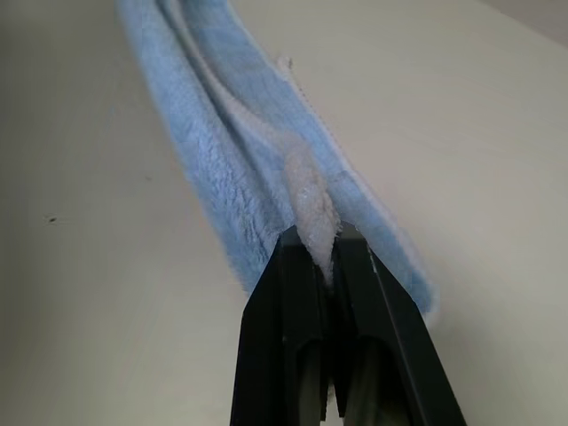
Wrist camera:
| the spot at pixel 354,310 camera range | 6 cm |
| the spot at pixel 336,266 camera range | 7 cm |
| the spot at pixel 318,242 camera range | 7 cm |
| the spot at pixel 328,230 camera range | 8 cm |
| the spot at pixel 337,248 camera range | 7 cm |
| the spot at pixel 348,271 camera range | 7 cm |
